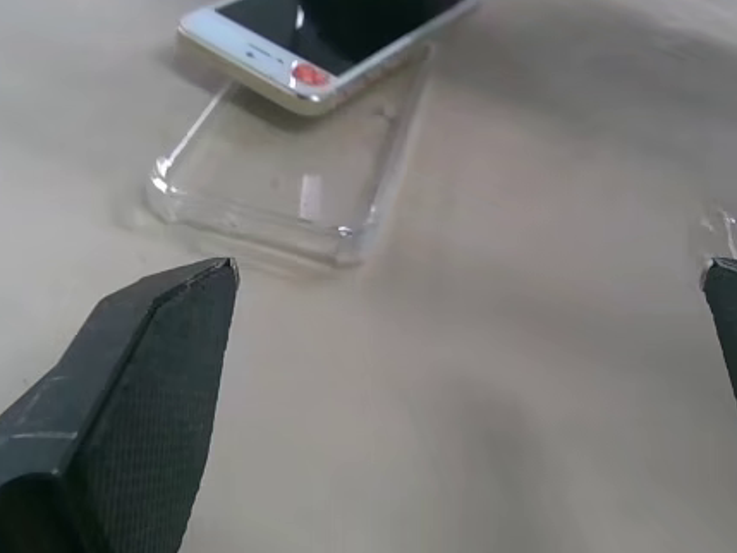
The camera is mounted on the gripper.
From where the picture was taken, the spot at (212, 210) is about 183 mm away.
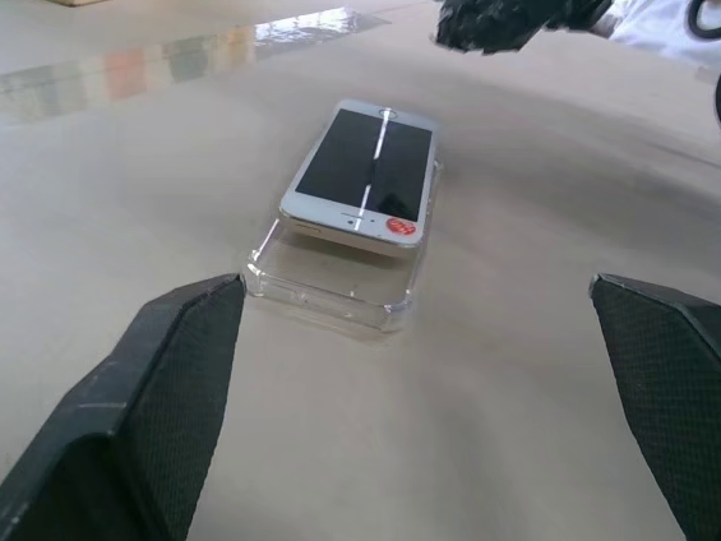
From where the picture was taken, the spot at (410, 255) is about 212 mm away.
